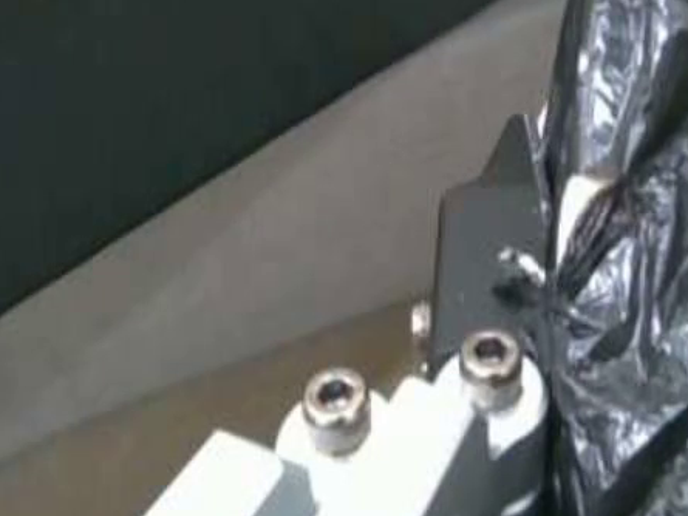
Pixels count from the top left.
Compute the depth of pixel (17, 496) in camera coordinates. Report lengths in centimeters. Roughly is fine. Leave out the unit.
51
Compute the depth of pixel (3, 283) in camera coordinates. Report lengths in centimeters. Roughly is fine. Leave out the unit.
33
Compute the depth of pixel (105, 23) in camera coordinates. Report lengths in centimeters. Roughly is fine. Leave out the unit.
28
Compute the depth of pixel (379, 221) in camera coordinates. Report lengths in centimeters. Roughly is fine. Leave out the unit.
41
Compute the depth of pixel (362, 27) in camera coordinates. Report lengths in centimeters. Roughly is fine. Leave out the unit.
34
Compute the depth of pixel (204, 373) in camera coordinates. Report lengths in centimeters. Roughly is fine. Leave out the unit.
48
